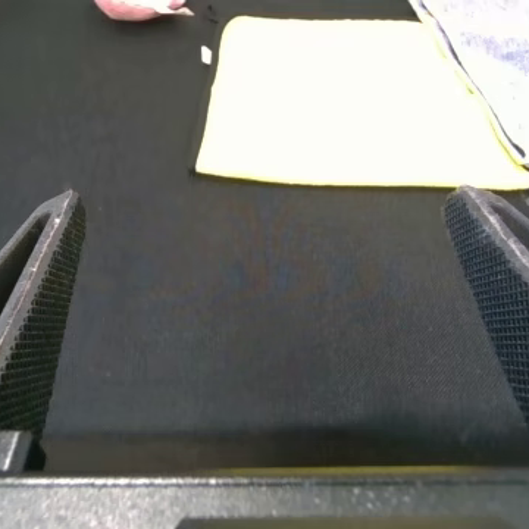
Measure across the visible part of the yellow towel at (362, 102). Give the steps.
Physical span ≈ 27.8 cm
Endpoints: (211, 98), (484, 106)
Span in the image = √((484 − 211)² + (106 − 98)²) = 273 px
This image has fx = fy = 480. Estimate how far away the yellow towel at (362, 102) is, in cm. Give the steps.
Distance = focal length × physical span ÷ span in the image = 480 × 27.8 ÷ 273 = 48.9 cm
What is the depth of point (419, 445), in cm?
28.7
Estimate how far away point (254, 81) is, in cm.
50.3
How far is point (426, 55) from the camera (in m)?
0.534
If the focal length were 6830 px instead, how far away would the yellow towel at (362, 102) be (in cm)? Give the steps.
Distance = focal length × physical span ÷ span in the image = 6830 × 27.8 ÷ 273 = 695.5 cm
